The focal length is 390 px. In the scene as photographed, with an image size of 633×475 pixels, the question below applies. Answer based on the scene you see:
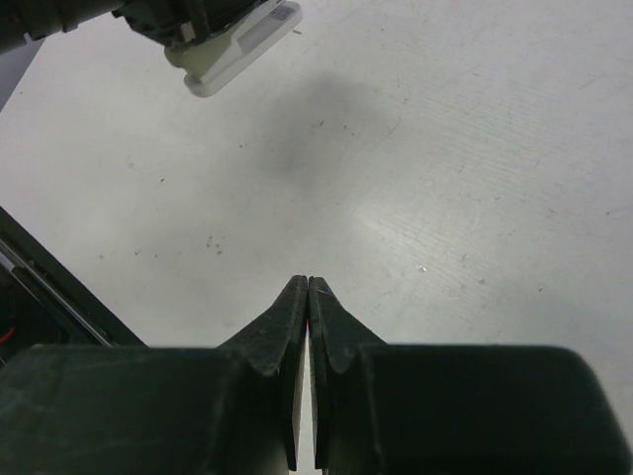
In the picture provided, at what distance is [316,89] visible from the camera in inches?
14.61

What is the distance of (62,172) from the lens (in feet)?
1.56

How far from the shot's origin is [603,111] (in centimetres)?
27.9

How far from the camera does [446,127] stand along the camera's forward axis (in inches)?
12.52

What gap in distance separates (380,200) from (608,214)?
0.523 feet

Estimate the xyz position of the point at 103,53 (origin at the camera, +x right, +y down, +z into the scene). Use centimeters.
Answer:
(-27.5, -23.7, 50.1)

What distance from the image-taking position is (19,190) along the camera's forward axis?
0.50 meters

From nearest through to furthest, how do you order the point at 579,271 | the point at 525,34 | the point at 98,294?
the point at 579,271, the point at 525,34, the point at 98,294

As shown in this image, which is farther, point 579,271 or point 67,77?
point 67,77

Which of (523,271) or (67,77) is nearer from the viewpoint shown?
(523,271)

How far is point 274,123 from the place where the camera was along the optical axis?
379 millimetres

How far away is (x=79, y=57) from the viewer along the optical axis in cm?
51.7

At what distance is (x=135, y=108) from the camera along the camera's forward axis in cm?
45.5

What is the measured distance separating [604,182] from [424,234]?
0.13 m

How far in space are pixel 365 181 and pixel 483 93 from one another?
11.8 centimetres

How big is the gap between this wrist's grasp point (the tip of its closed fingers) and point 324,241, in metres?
0.18

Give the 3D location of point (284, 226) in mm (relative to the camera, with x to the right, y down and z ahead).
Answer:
(-27, -9, 350)

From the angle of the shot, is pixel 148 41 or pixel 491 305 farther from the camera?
pixel 148 41

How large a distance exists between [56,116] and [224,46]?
14.85 inches

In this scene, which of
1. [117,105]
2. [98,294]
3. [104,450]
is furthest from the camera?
[117,105]

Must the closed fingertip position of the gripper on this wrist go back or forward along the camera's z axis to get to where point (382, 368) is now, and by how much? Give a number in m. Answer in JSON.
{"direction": "back", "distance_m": 0.115}

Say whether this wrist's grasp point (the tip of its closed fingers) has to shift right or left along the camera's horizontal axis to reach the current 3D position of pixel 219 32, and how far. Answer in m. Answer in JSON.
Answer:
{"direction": "left", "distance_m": 0.053}

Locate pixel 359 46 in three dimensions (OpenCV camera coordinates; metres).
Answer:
(0.043, -0.180, 0.366)

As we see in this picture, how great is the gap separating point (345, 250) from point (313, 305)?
21.0 centimetres

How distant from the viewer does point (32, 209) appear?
481 mm

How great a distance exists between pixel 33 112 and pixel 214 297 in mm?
405

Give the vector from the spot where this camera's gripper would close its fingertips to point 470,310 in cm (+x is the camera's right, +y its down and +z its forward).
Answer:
(11.6, 3.5, 13.1)
